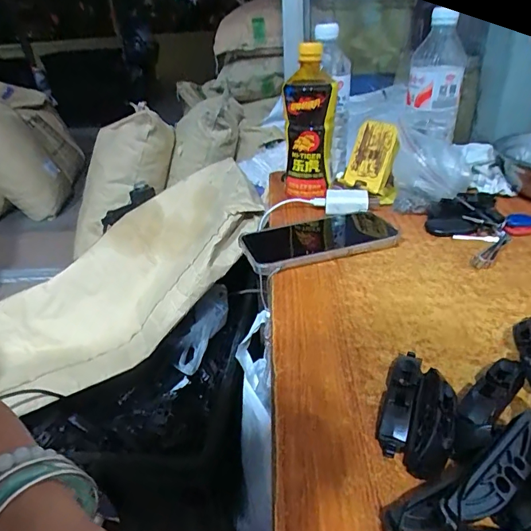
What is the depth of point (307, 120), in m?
0.532
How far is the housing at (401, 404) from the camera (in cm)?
27.5
